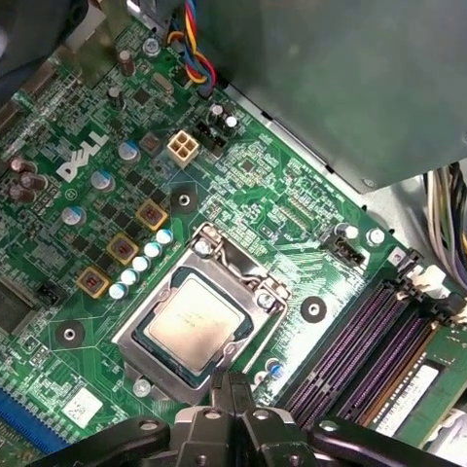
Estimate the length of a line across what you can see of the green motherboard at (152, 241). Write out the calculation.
True span: about 16.0 cm
Edges: (17, 400), (256, 119)
Span in the image = sqrt((256 - 17)^2 + (400 - 119)^2) = 369 px
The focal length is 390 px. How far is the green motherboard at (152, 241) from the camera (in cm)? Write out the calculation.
Depth = focal length * true span / span in the image = 390 * 16.0 / 369 = 16.9 cm
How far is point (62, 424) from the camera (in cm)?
16.1
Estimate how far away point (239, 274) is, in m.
0.17
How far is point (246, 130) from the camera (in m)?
0.18
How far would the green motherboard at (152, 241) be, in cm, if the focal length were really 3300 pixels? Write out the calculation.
Depth = focal length * true span / span in the image = 3300 * 16.0 / 369 = 143.1 cm
